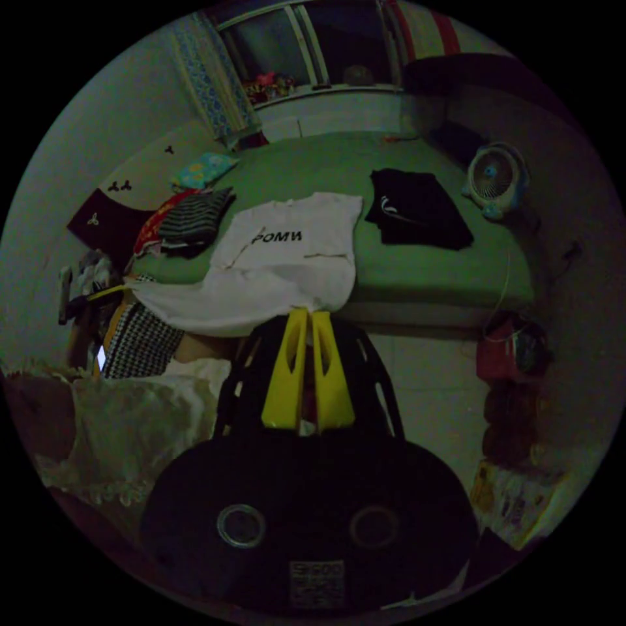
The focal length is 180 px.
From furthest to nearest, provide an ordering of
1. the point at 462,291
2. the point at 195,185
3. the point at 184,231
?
the point at 195,185, the point at 184,231, the point at 462,291

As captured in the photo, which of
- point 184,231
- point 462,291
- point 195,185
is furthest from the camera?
point 195,185

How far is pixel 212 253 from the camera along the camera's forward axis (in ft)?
2.272

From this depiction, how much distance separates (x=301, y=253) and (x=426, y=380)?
0.814m

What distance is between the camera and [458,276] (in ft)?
1.401

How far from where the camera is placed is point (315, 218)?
61.7 centimetres

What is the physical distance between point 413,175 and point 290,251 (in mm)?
575

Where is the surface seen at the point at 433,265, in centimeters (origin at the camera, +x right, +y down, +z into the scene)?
(34.9, -15.5, 45.9)

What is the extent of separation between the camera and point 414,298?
50.7 cm

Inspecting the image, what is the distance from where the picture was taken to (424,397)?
0.747m

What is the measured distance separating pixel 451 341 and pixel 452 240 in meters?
0.604

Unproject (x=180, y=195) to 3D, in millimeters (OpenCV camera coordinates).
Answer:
(-997, -911, 961)

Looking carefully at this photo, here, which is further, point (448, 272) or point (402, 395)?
point (402, 395)

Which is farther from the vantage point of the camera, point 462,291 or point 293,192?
point 293,192

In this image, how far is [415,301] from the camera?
1.692 ft

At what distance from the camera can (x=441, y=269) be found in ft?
1.472

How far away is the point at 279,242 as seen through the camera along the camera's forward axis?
60.9 cm

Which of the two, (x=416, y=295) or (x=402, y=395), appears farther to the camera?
(x=402, y=395)

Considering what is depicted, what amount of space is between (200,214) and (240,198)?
24.7 centimetres

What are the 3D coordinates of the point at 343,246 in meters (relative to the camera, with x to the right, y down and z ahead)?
(0.092, -0.220, 0.538)

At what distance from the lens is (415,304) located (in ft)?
1.849

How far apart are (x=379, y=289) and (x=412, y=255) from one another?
146mm

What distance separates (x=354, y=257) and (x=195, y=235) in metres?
0.689
